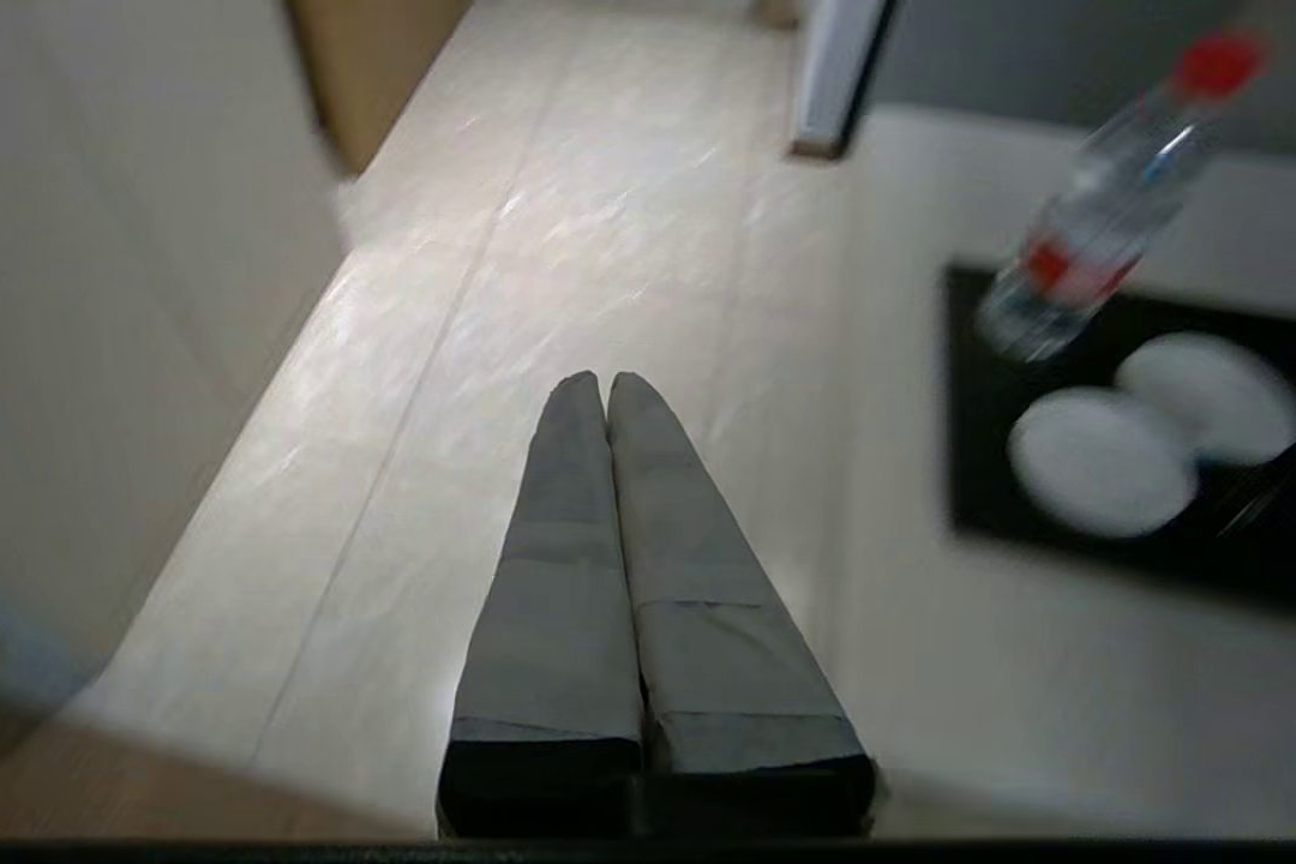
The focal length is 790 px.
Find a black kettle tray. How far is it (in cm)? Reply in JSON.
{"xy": [1210, 556], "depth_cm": 48.0}
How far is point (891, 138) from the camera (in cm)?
73.3
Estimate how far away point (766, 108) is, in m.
2.315
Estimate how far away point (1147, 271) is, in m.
0.626
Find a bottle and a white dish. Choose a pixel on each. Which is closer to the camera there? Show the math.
Bottle: pixel (1146, 154), depth: about 44.7 cm
White dish: pixel (1103, 466), depth: about 50.8 cm
Depths: 44.7 < 50.8
Closer to the camera: bottle
